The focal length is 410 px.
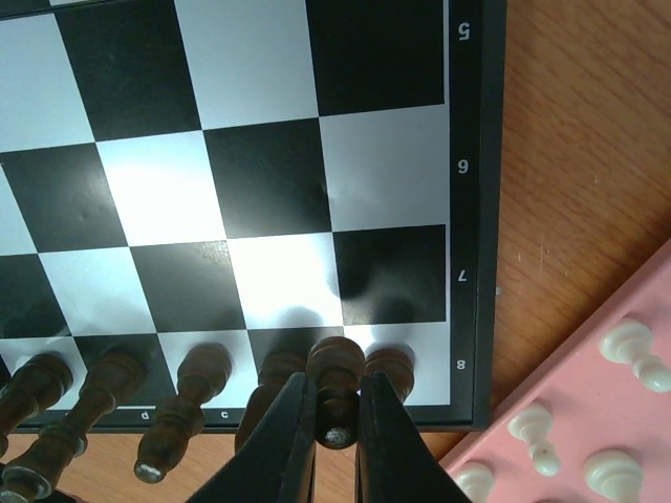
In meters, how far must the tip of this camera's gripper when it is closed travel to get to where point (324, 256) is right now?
0.041

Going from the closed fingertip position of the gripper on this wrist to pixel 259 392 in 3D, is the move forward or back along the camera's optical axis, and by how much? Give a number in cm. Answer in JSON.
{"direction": "forward", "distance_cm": 2.6}

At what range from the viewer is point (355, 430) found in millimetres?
86

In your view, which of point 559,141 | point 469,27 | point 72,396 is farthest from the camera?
point 72,396

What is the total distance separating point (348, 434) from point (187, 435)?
54mm

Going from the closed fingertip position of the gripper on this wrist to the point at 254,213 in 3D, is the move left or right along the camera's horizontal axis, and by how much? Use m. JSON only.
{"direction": "left", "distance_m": 0.024}

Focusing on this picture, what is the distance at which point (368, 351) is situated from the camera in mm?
132

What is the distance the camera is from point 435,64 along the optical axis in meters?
0.098

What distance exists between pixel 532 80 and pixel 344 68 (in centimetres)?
5.2

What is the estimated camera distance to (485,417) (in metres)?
0.138

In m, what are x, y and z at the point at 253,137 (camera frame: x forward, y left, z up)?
(0.109, 0.022, 0.030)

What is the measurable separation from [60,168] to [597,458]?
8.25 inches

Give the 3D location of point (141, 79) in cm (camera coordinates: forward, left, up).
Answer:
(10.5, 5.1, 4.4)

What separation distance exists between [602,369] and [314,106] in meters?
0.130

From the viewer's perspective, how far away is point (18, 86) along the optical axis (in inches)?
4.29

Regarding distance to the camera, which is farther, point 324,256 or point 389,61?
point 324,256

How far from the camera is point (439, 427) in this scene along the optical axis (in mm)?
141

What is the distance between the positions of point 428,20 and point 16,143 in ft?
0.383

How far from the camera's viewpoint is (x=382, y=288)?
123mm

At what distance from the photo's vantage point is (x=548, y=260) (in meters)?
0.131

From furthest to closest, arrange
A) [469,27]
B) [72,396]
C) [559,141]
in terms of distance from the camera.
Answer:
1. [72,396]
2. [559,141]
3. [469,27]

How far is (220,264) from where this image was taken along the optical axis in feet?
0.409

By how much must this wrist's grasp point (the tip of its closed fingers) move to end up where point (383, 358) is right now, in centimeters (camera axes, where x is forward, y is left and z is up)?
(3.3, -1.4, 0.0)

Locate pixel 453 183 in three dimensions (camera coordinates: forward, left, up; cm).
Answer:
(10.9, -3.1, 1.8)

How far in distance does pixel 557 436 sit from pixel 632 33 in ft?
0.445

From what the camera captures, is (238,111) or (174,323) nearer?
(238,111)
